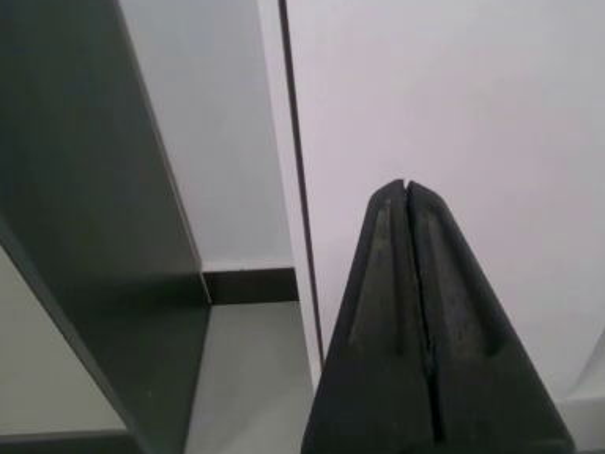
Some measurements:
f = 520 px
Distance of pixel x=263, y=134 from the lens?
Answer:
61.2 cm
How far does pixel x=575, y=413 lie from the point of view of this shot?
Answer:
57.4 cm
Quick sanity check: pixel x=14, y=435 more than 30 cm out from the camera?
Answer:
yes
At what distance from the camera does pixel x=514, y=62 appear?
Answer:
25.8 cm
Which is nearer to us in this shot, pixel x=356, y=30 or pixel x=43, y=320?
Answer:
pixel x=356, y=30
